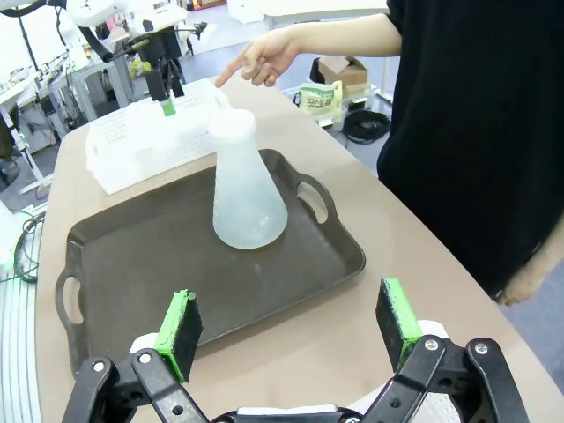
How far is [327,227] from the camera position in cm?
43.3

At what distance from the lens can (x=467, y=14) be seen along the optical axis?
27.9cm

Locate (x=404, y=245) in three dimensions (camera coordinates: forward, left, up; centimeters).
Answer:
(41.7, -16.7, -3.5)

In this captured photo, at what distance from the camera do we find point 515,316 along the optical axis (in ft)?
3.67

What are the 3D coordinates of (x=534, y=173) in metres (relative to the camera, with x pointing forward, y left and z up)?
(0.303, -0.307, 0.057)

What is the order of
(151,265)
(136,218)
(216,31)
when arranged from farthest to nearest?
(216,31), (136,218), (151,265)

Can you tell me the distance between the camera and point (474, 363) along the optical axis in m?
0.07

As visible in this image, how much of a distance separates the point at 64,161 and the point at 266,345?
659 mm

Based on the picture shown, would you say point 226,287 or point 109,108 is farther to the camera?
point 109,108

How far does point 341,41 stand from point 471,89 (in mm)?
247

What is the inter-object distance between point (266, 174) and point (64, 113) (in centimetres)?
274.3

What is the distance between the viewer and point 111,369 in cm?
8.0

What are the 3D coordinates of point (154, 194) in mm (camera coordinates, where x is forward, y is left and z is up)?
(488, 207, 42)

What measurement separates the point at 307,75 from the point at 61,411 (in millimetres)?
3251

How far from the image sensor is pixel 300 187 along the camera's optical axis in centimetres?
49.8

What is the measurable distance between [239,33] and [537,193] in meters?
5.00

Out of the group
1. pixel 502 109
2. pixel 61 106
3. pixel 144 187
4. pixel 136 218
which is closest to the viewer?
pixel 502 109

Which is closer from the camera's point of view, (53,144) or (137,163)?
(137,163)

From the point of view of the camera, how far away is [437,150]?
16.45 inches

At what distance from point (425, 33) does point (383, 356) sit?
1.367 ft

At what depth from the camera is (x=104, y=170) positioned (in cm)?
49.5

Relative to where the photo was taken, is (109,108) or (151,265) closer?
(151,265)

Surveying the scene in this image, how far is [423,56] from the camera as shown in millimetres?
381
